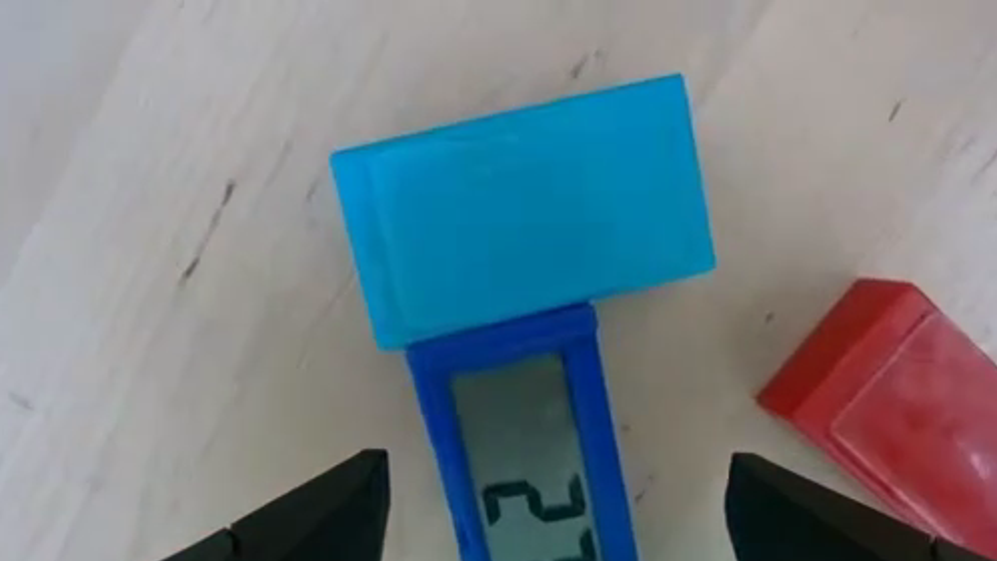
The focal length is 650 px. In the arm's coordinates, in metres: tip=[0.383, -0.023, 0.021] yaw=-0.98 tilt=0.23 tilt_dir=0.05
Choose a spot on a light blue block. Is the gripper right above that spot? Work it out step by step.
Light blue block: pixel (525, 205)
Where the gripper would land: (537, 452)
Error right in the image ≈ -0.003 m
Error up in the image ≈ 0.045 m
Image right, in the arm's axes = (cos(yaw), sin(yaw)) = (cos(-0.98), sin(-0.98)) = (0.557, -0.830)
Image up, in the arm's axes = (-sin(yaw), cos(yaw)) = (0.830, 0.557)
Move = error right × image right + error up × image up = -0.003 × (0.557, -0.830) + 0.045 × (0.830, 0.557) = (0.036, 0.028) m
Goal = tip + move = (0.383, -0.023) + (0.036, 0.028) = (0.419, 0.005) m
Length of the move = √(0.036² + 0.028²) = 0.046 m
Lined up (within 0.02 m)? 0.046 ≥ 0.02, so no
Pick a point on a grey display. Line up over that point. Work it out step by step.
Grey display: pixel (529, 489)
Where the gripper would land: (537, 452)
Error right in the image ≈ -0.001 m
Error up in the image ≈ -0.007 m
Image right, in the arm's axes = (cos(yaw), sin(yaw)) = (cos(-0.98), sin(-0.98)) = (0.557, -0.830)
Image up, in the arm's axes = (-sin(yaw), cos(yaw)) = (0.830, 0.557)
Move = error right × image right + error up × image up = -0.001 × (0.557, -0.830) + (-0.007) × (0.830, 0.557) = (-0.006, -0.003) m
Goal = tip + move = (0.383, -0.023) + (-0.006, -0.003) = (0.377, -0.026) m
Length of the move = √((-0.006)² + (-0.003)²) = 0.007 m
Lined up already (within 0.02 m)? 0.007 < 0.02, so yes
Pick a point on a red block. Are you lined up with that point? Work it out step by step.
Red block: pixel (931, 417)
Where the gripper would land: (537, 452)
Error right in the image ≈ 0.077 m
Error up in the image ≈ 0.006 m
Image right, in the arm's axes = (cos(yaw), sin(yaw)) = (cos(-0.98), sin(-0.98)) = (0.557, -0.830)
Image up, in the arm's axes = (-sin(yaw), cos(yaw)) = (0.830, 0.557)
Move = error right × image right + error up × image up = 0.077 × (0.557, -0.830) + 0.006 × (0.830, 0.557) = (0.048, -0.061) m
Goal = tip + move = (0.383, -0.023) + (0.048, -0.061) = (0.431, -0.084) m
Length of the move = √(0.048² + (-0.061)²) = 0.078 m
Lined up (within 0.02 m)? 0.078 ≥ 0.02, so no
